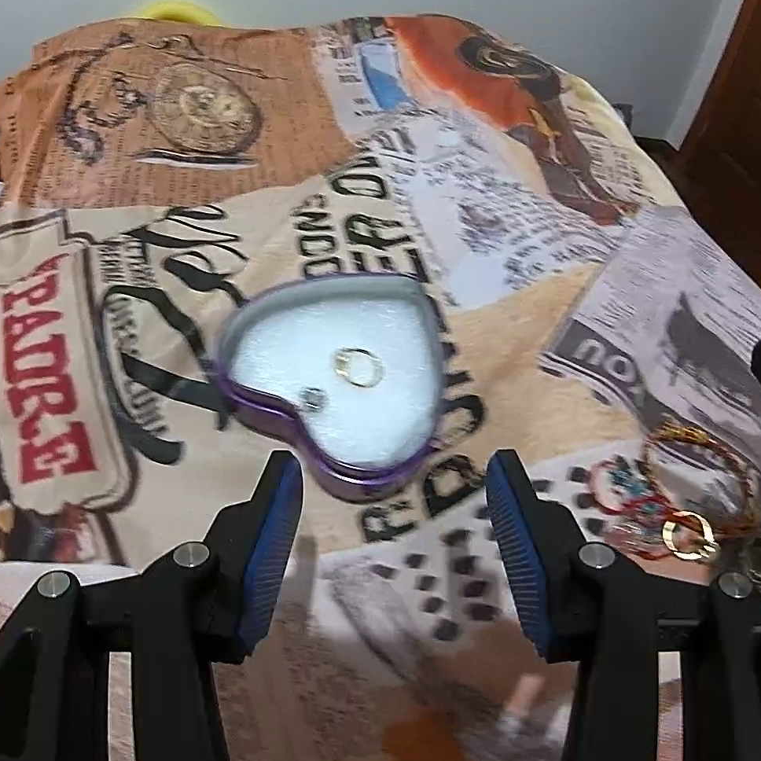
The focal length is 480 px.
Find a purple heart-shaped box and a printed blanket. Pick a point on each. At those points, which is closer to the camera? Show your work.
Purple heart-shaped box: at (334, 378), depth ≈ 20.6 cm
Printed blanket: at (474, 213), depth ≈ 31.1 cm
Compare the depths: 20.6 < 31.1
Closer to the camera: purple heart-shaped box
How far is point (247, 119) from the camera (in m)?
0.459
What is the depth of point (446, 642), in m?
0.141
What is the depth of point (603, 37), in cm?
140.0
